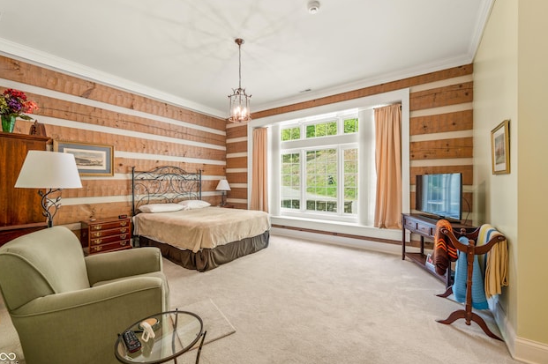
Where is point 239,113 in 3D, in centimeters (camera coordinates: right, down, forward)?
(-48, -95, 350)

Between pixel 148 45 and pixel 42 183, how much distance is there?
7.15ft

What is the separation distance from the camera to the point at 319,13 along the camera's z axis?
2782 mm

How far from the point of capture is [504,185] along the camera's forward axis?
2.27m

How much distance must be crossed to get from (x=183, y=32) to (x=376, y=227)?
4114 mm

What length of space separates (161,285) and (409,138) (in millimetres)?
4045

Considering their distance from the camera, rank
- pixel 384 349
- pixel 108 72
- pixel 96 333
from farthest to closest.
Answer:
pixel 108 72 → pixel 384 349 → pixel 96 333

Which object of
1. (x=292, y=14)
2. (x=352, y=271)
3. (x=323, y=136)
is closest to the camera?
(x=292, y=14)

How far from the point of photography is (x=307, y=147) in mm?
5501

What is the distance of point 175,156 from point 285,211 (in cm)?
270

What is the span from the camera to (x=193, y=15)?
280 centimetres

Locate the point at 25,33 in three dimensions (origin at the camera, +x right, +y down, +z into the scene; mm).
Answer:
(-3042, -1821, 3100)

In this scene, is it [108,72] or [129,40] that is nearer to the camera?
[129,40]

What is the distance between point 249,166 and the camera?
241 inches

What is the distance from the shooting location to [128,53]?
141 inches

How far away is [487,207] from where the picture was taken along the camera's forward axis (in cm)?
290

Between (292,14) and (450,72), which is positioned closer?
(292,14)

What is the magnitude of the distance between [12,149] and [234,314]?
3049 millimetres

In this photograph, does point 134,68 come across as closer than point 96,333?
No

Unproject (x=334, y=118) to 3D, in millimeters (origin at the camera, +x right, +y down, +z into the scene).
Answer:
(1211, -1284, 5149)

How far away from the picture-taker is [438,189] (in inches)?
133

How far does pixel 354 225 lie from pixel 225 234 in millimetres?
2403

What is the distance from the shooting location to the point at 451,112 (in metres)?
3.76
